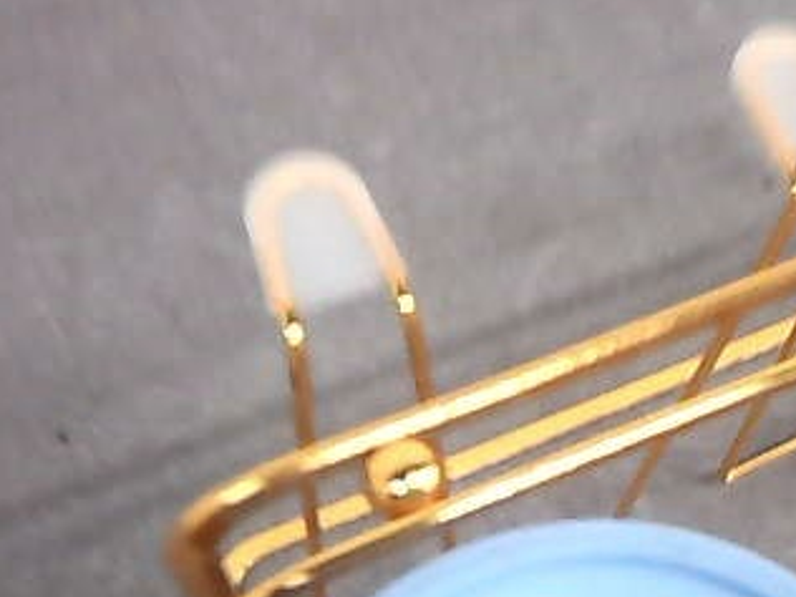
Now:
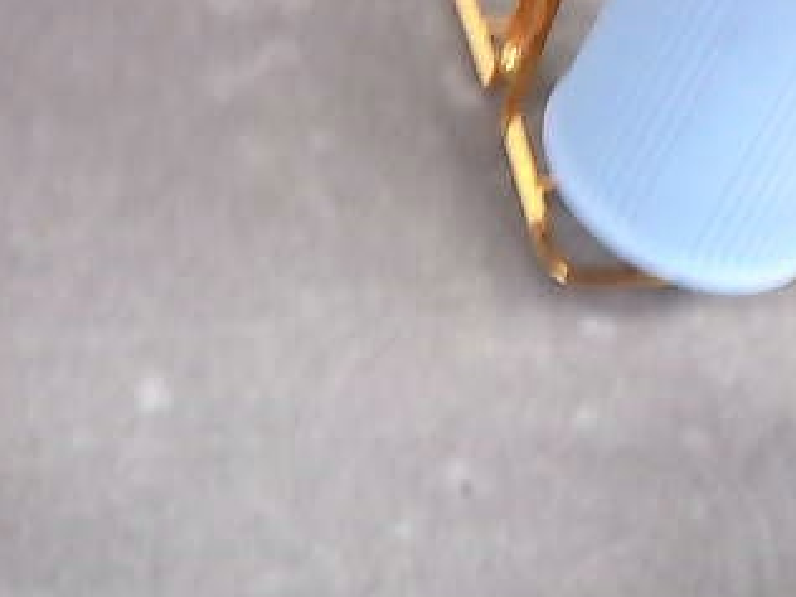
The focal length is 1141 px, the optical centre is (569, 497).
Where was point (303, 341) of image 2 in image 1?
out of view
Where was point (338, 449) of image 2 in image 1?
out of view
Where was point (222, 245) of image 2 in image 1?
out of view
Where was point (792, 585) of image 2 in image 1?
out of view
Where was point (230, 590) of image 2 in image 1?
out of view
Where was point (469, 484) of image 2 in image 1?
out of view
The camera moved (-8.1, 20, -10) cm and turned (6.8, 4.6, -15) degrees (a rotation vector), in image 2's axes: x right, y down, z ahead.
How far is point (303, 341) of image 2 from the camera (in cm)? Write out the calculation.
Match in image 1: out of view, so can't triangulate
Depth: about 30.4 cm
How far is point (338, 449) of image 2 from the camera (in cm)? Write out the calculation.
Match in image 1: out of view, so can't triangulate
Depth: about 29.3 cm
